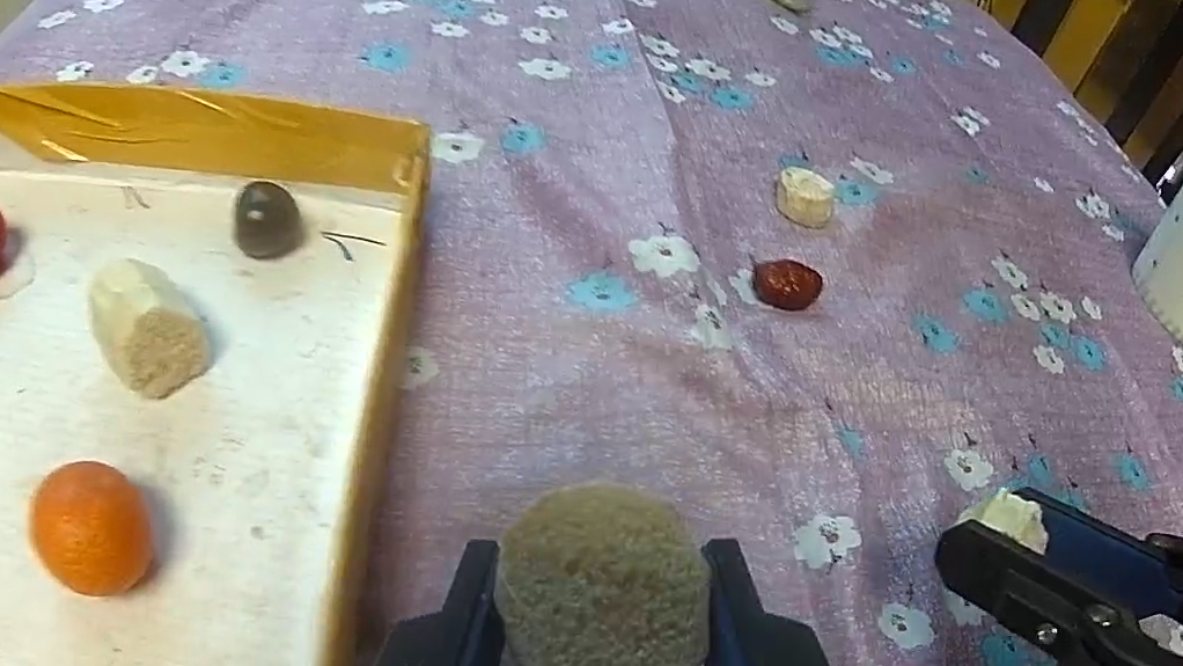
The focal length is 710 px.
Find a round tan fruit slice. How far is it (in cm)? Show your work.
Pixel: (604, 598)
Opposite edges: (494, 593), (708, 600)
Apparent size = sqrt((708 - 494)^2 + (600 - 593)^2) = 214 px
True size: about 3.1 cm
Depth = focal length * true size / apparent size = 710 * 3.1 / 214 = 10.3 cm
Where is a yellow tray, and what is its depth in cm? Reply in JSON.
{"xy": [182, 123], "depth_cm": 22.2}
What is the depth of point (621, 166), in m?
0.295
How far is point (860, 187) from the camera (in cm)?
33.6
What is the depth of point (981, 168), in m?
0.403
